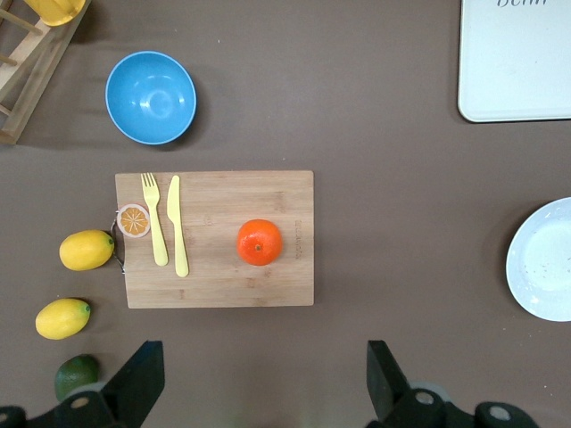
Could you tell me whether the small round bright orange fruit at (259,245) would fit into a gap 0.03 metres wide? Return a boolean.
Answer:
False
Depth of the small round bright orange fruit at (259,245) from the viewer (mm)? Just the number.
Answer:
535
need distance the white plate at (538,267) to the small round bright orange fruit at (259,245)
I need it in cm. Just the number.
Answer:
50.5
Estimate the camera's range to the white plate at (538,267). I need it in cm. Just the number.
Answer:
61.8
